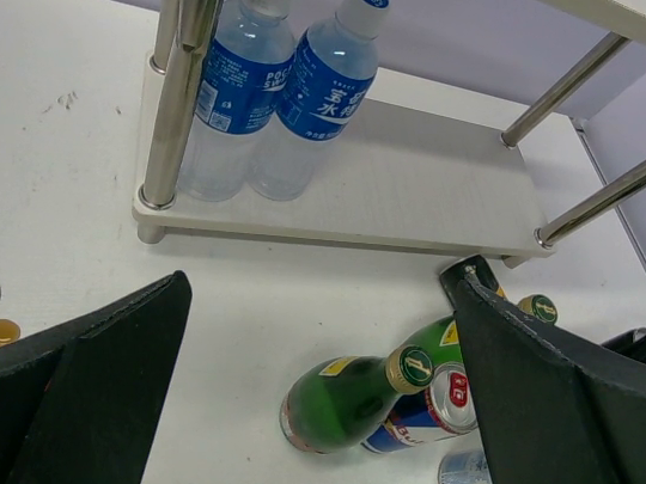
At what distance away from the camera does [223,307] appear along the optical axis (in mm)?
450

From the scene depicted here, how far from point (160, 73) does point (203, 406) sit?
0.333m

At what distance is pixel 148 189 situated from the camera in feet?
1.266

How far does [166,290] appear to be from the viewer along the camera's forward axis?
0.136 meters

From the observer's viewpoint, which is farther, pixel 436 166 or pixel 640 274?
pixel 640 274

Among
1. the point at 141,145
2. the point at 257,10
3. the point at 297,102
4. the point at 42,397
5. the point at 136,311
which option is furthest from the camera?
the point at 141,145

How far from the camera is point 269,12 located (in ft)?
0.930

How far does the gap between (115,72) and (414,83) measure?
0.444 m

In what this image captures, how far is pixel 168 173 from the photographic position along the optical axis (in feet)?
1.210

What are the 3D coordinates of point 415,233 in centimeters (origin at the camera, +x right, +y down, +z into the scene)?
(10.0, -0.9, 50.4)

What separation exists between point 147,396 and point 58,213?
0.370 meters

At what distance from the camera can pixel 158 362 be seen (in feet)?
0.428

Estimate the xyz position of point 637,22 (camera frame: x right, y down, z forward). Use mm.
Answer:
(189, -132, 269)

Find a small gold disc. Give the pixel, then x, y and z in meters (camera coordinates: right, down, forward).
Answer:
[2, 330], at (-0.250, 0.069, 0.373)

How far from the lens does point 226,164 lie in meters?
0.387

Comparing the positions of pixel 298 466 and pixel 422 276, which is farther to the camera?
pixel 422 276

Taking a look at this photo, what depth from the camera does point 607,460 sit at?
0.062 m

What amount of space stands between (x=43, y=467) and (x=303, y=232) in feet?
1.236
